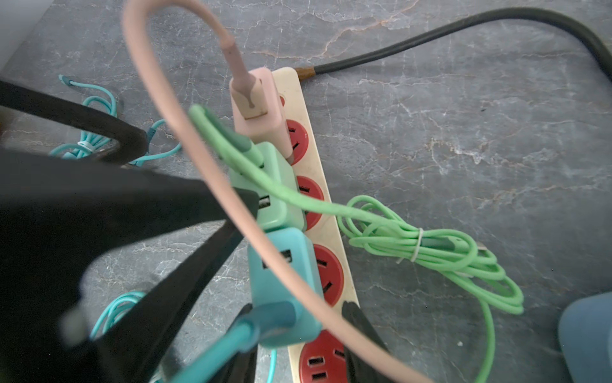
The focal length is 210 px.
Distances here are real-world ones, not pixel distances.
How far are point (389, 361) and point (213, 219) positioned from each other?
0.212 feet

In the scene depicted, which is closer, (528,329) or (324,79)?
(528,329)

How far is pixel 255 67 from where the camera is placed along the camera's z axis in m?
0.226

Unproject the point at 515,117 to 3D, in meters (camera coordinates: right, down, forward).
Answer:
(0.165, -0.052, 0.163)

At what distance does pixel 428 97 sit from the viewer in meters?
0.180

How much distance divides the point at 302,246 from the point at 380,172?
11.0 cm

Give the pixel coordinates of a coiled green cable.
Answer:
(447, 252)

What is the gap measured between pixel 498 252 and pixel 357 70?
173 millimetres

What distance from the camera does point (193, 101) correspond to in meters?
0.230

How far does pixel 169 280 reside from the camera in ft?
0.221

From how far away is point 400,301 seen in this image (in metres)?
0.145

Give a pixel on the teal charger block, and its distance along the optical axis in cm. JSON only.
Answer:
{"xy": [268, 289], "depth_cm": 8.4}

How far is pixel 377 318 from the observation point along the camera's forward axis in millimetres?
144

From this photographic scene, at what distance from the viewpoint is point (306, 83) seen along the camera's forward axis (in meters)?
0.209

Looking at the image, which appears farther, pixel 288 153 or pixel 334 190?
pixel 334 190

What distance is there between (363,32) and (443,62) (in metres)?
0.079

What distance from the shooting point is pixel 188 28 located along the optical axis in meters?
0.264

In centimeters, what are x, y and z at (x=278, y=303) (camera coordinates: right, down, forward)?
(-0.8, 3.9, 8.0)
